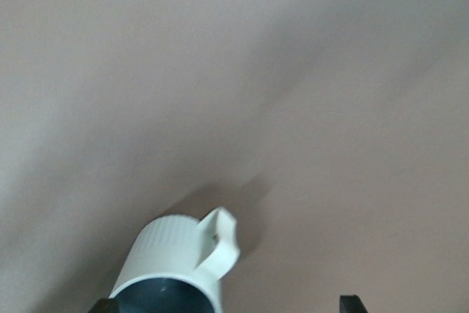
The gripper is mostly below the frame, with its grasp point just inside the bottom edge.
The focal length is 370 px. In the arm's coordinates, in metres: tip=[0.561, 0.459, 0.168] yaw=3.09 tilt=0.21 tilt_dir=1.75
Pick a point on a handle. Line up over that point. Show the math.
Handle: pixel (219, 240)
Where the gripper would land: (230, 171)
Offset right in the picture: about -0.009 m
Offset up in the picture: about -0.025 m
Picture right, in the arm's axes = (cos(yaw), sin(yaw)) = (cos(3.09), sin(3.09)) = (-0.999, 0.052)
Picture up, in the arm's axes = (-sin(yaw), cos(yaw)) = (-0.052, -0.999)
Move = offset right * picture right + offset up * picture up = -0.009 * (-0.999, 0.052) + (-0.025) * (-0.052, -0.999) = (0.010, 0.025) m
Goal = tip + move = (0.561, 0.459) + (0.010, 0.025) = (0.571, 0.484) m
Length of the move = sqrt(0.010^2 + 0.025^2) = 0.027 m
Already lined up (within 0.02 m)? 0.027 >= 0.02, so no
